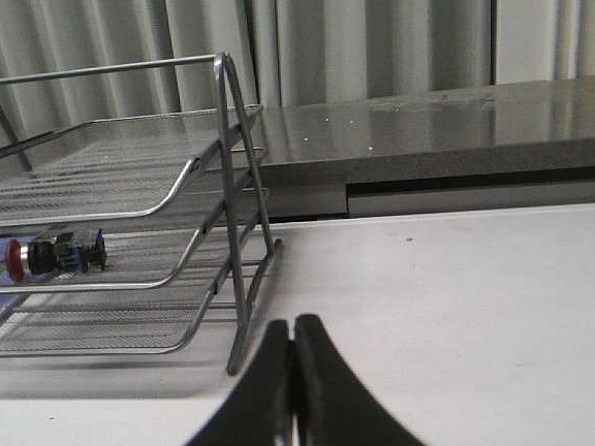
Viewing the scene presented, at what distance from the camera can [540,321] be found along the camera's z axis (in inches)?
18.82

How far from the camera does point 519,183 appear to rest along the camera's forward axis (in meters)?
0.735

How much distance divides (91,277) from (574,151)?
0.620 m

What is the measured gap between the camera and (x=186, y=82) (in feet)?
4.378

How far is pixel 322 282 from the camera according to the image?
59.1 cm

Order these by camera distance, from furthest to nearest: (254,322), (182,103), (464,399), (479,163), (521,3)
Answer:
(182,103)
(521,3)
(479,163)
(254,322)
(464,399)

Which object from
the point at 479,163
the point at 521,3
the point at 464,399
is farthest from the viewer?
the point at 521,3

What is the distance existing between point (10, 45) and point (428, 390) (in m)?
1.421

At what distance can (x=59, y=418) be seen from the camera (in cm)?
42.2

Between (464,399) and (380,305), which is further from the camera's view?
(380,305)

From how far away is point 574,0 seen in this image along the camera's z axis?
109.9 centimetres

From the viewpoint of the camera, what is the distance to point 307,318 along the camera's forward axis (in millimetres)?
112

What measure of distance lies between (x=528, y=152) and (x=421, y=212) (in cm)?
16.3

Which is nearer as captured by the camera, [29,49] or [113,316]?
[113,316]

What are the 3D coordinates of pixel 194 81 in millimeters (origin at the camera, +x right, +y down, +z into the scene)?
(-272, -375, 1340)

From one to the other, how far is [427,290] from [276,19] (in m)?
0.917

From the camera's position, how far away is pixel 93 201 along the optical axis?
0.442 metres

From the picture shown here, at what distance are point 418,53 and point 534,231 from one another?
71.5 centimetres

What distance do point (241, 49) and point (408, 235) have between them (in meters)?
0.791

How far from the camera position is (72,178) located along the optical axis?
1.767 feet

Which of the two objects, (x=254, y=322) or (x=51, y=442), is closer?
(x=51, y=442)

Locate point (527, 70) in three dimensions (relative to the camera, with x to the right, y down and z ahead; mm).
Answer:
(529, -351, 1188)

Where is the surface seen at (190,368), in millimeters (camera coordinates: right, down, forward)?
(-98, 132, 465)
